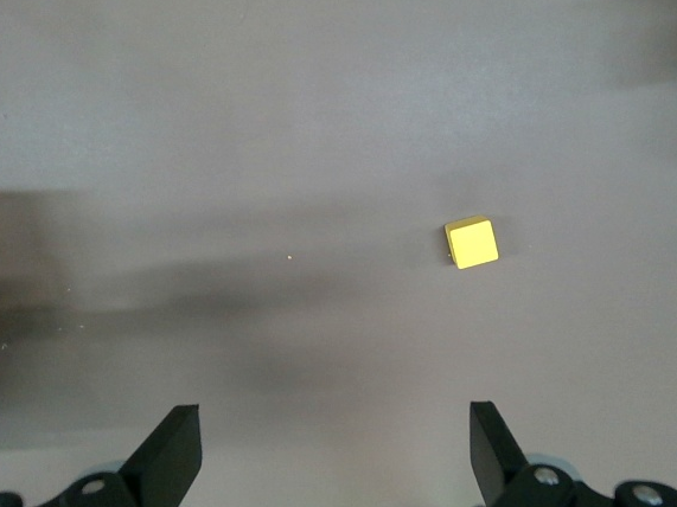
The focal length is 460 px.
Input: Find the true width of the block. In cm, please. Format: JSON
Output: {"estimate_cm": 5.5}
